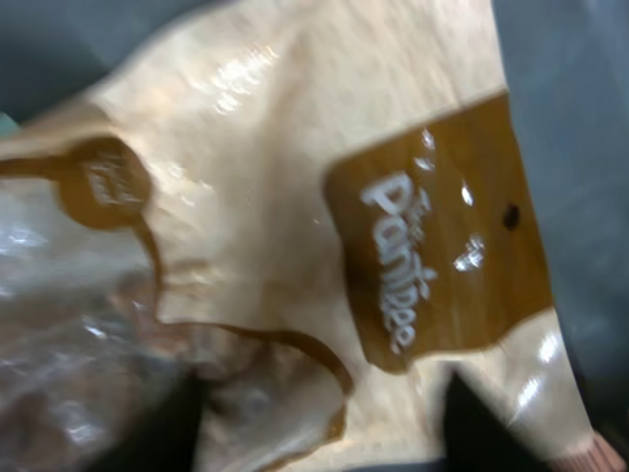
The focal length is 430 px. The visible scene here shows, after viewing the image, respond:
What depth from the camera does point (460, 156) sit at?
4.60 inches

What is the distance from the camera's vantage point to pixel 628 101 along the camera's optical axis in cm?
11.9

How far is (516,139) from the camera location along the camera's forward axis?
12.1 centimetres

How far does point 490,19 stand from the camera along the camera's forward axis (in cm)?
11.1

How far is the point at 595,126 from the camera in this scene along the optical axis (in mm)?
121

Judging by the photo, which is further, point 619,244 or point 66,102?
point 619,244

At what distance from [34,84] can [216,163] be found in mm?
51

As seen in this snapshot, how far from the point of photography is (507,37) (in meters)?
0.113

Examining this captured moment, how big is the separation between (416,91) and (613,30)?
0.055 m

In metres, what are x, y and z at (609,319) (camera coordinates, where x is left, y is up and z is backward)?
(-0.093, -0.026, -0.136)

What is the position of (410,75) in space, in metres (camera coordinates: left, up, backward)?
(-0.025, 0.042, -0.111)

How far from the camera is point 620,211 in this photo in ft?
0.419

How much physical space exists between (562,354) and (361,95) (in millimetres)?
103

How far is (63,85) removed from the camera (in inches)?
4.24

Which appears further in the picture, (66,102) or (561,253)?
(561,253)

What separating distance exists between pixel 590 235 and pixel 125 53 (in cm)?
14.1

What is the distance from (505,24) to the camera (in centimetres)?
11.2

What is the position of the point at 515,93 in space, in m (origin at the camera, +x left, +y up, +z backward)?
(-0.055, 0.039, -0.118)

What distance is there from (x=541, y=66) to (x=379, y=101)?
0.046m
